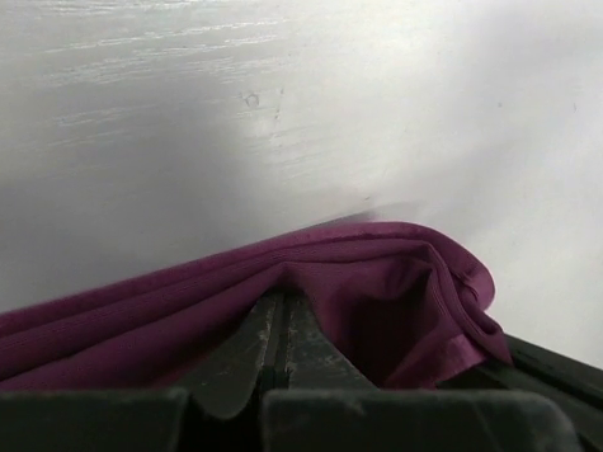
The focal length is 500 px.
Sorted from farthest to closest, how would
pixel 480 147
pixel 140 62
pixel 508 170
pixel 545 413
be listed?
pixel 508 170 → pixel 480 147 → pixel 140 62 → pixel 545 413

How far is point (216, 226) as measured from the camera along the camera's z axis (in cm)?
12.8

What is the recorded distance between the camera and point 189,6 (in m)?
0.10

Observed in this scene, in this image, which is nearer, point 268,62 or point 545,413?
point 545,413

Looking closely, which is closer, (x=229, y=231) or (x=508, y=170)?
(x=229, y=231)

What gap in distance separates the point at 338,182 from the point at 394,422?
0.391ft

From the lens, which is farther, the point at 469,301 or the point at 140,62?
the point at 469,301

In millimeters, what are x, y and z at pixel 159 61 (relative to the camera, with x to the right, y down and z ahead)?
(-29, -33, 102)

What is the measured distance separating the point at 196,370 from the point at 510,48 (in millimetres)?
154

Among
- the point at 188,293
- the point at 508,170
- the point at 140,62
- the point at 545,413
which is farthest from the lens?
the point at 508,170

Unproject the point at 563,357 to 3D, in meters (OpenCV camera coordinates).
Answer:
(0.066, 0.033, 0.122)

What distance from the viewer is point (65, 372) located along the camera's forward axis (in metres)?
0.11

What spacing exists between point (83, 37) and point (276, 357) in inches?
2.71

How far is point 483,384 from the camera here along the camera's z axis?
0.12 metres

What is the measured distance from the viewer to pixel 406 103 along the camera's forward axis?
0.15 meters

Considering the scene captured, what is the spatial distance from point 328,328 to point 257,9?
3.77 inches

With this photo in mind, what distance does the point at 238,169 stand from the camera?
0.410ft

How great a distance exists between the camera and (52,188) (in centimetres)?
9.9

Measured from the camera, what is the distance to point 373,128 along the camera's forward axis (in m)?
0.15

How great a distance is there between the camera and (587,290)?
35.7 cm

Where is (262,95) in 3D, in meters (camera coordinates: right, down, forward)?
(-0.009, -0.031, 0.120)

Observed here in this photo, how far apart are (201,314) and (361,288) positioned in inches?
2.15

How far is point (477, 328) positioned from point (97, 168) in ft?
0.34
